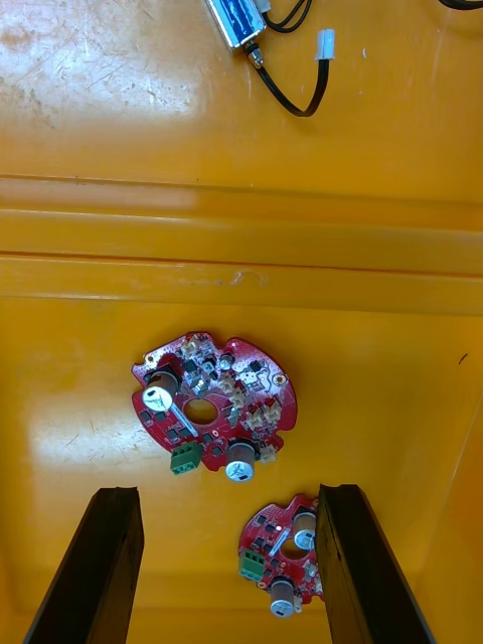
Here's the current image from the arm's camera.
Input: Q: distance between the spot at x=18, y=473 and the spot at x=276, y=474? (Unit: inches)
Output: approximately 6.5 inches
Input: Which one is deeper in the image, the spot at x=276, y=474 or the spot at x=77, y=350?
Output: the spot at x=276, y=474
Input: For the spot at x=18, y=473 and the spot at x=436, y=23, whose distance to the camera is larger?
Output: the spot at x=18, y=473
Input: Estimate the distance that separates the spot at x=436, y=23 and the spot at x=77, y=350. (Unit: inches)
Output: approximately 9.1 inches
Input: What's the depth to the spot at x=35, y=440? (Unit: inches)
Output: approximately 9.5 inches
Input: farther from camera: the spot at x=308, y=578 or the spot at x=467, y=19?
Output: the spot at x=308, y=578
